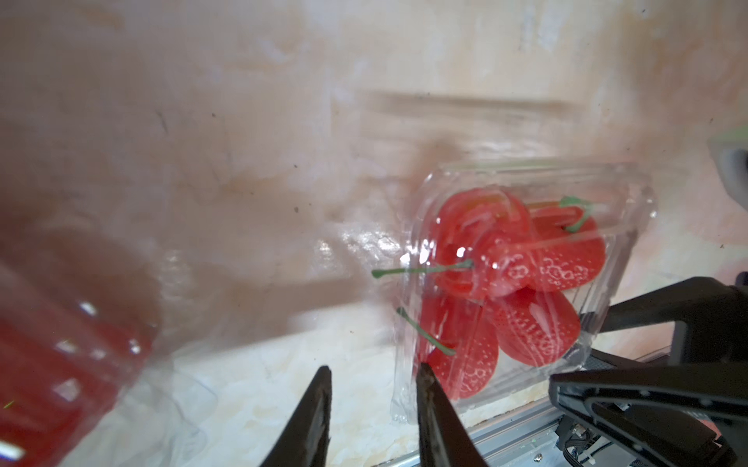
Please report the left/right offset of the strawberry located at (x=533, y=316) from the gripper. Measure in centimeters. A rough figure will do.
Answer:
Right 7 cm
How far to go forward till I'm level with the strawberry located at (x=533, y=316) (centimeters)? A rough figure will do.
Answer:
~2 cm
